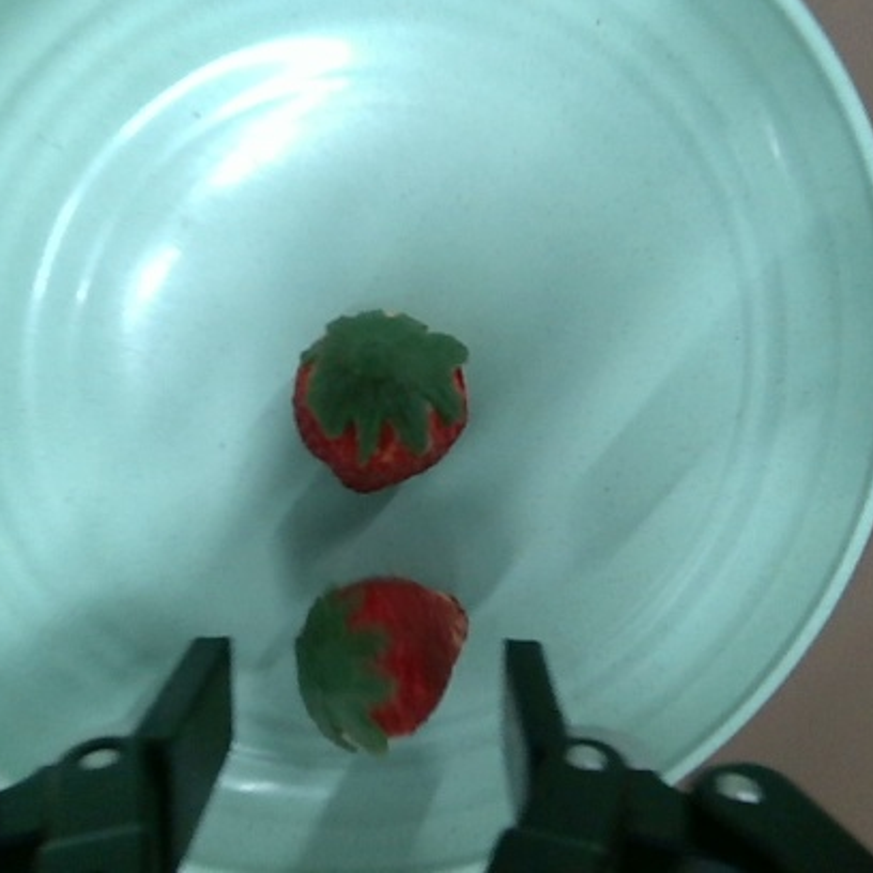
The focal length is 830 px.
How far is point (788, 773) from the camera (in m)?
0.204
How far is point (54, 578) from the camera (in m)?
0.158
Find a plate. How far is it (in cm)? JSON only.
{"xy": [208, 101], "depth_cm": 15.0}
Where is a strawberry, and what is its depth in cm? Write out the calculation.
Pixel: (379, 642)
Edges: (340, 742), (404, 581)
Size in the image = √((404 − 340)² + (742 − 581)²) = 173 px
Actual size ≈ 3.1 cm
Depth = focal length × actual size ÷ size in the image = 830 × 3.1 ÷ 173 = 14.9 cm
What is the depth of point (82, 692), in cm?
15.9
